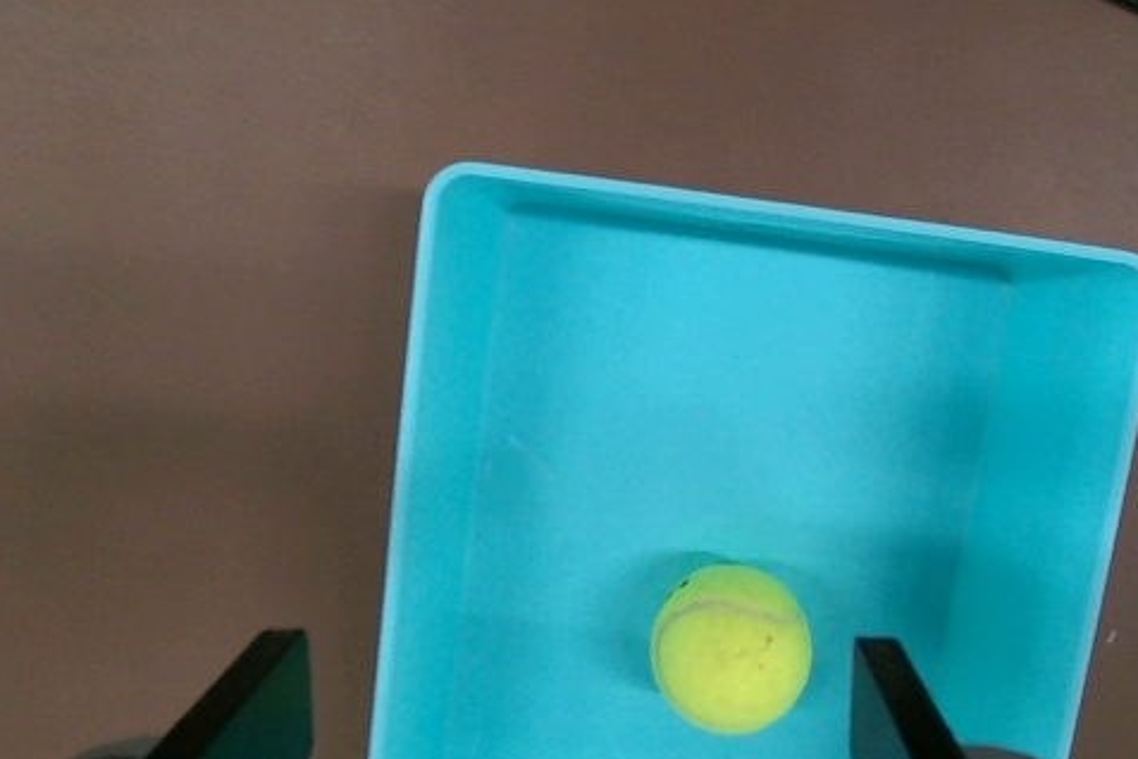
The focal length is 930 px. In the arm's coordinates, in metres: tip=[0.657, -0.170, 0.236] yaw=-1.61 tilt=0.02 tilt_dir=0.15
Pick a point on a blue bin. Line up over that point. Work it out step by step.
Blue bin: pixel (662, 383)
Where the gripper would land: (622, 406)
Offset right in the image ≈ 0.017 m
Offset up in the image ≈ 0.010 m
Image right, in the arm's axes = (cos(yaw), sin(yaw)) = (cos(-1.61), sin(-1.61)) = (-0.039, -0.999)
Image up, in the arm's axes = (-sin(yaw), cos(yaw)) = (0.999, -0.039)
Move = offset right · image right + offset up · image up = 0.017 · (-0.039, -0.999) + 0.010 · (0.999, -0.039) = (0.009, -0.017) m
Goal = tip + move = (0.657, -0.170) + (0.009, -0.017) = (0.666, -0.187) m
Distance to move = √(0.009² + (-0.017)²) = 0.019 m
Lined up before moving (within 0.02 m)? 0.019 < 0.02, so yes
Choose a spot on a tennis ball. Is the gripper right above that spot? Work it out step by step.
Tennis ball: pixel (731, 645)
Where the gripper would land: (622, 406)
Offset right in the image ≈ 0.041 m
Offset up in the image ≈ -0.082 m
Image right, in the arm's axes = (cos(yaw), sin(yaw)) = (cos(-1.61), sin(-1.61)) = (-0.039, -0.999)
Image up, in the arm's axes = (-sin(yaw), cos(yaw)) = (0.999, -0.039)
Move = offset right · image right + offset up · image up = 0.041 · (-0.039, -0.999) + (-0.082) · (0.999, -0.039) = (-0.084, -0.038) m
Goal = tip + move = (0.657, -0.170) + (-0.084, -0.038) = (0.573, -0.208) m
Distance to move = √((-0.084)² + (-0.038)²) = 0.092 m
Lined up (within 0.02 m)? 0.092 ≥ 0.02, so no
